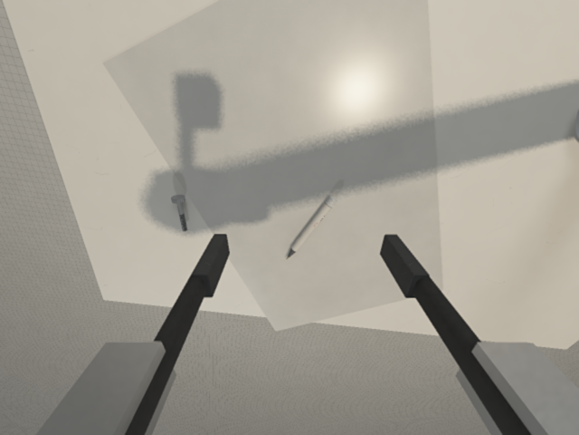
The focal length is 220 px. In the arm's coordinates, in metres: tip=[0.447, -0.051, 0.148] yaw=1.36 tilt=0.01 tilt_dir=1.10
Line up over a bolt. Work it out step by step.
Bolt: pixel (178, 200)
Where the gripper would land: (297, 179)
Error right in the picture: about -0.134 m
Error up in the picture: about -0.020 m
Picture right, in the arm's axes = (cos(yaw), sin(yaw)) = (cos(1.36), sin(1.36)) = (0.209, 0.978)
Picture up, in the arm's axes = (-sin(yaw), cos(yaw)) = (-0.978, 0.209)
Move = error right * picture right + error up * picture up = -0.134 * (0.209, 0.978) + (-0.020) * (-0.978, 0.209) = (-0.008, -0.135) m
Target = tip + move = (0.447, -0.051) + (-0.008, -0.135) = (0.439, -0.186) m
Distance to move = sqrt((-0.008)^2 + (-0.135)^2) = 0.135 m
Already lined up (within 0.02 m)? 0.135 >= 0.02, so no
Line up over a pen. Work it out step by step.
Pen: pixel (312, 225)
Where the gripper would land: (297, 179)
Error right in the picture: about 0.019 m
Error up in the picture: about -0.055 m
Picture right, in the arm's axes = (cos(yaw), sin(yaw)) = (cos(1.36), sin(1.36)) = (0.209, 0.978)
Picture up, in the arm's axes = (-sin(yaw), cos(yaw)) = (-0.978, 0.209)
Move = error right * picture right + error up * picture up = 0.019 * (0.209, 0.978) + (-0.055) * (-0.978, 0.209) = (0.058, 0.007) m
Target = tip + move = (0.447, -0.051) + (0.058, 0.007) = (0.505, -0.044) m
Distance to move = sqrt(0.058^2 + 0.007^2) = 0.058 m
Already lined up (within 0.02 m)? 0.058 >= 0.02, so no
